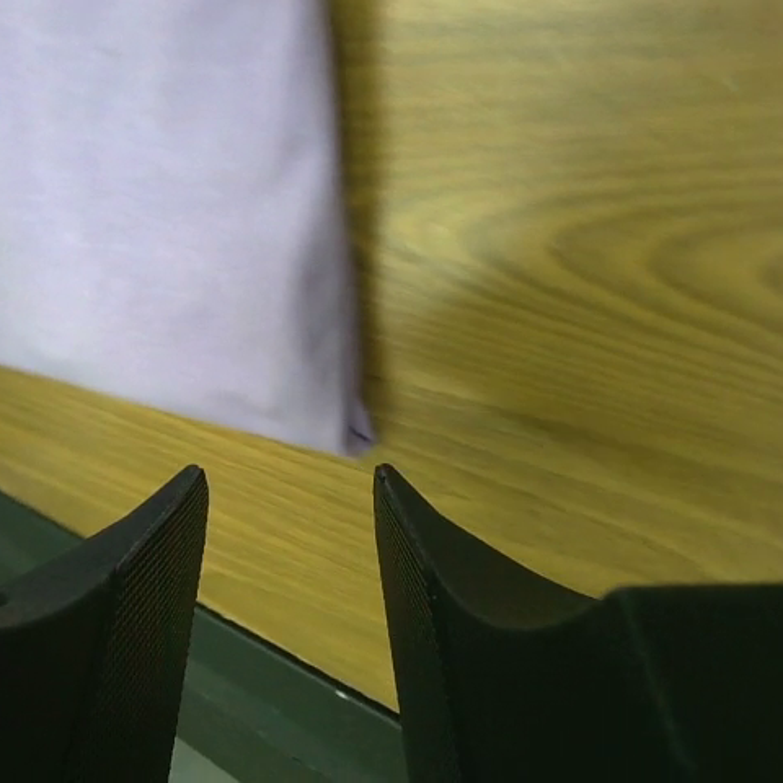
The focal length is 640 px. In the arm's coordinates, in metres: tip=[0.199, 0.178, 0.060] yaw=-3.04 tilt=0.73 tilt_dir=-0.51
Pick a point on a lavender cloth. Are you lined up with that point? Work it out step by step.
Lavender cloth: at (100, 180)
Going straight down, the gripper lands at: (389, 401)
Offset right in the picture ≈ -0.105 m
Offset up in the picture ≈ 0.054 m
Picture right, in the arm's axes = (cos(yaw), sin(yaw)) = (cos(-3.04), sin(-3.04)) = (-0.995, -0.101)
Picture up, in the arm's axes = (-sin(yaw), cos(yaw)) = (0.101, -0.995)
Move = offset right × picture right + offset up × picture up = -0.105 × (-0.995, -0.101) + 0.054 × (0.101, -0.995) = (0.110, -0.043) m
Target = tip + move = (0.199, 0.178) + (0.110, -0.043) = (0.309, 0.135) m
Length of the move = √(0.110² + (-0.043)²) = 0.118 m
Lined up (within 0.02 m)? 0.118 ≥ 0.02, so no
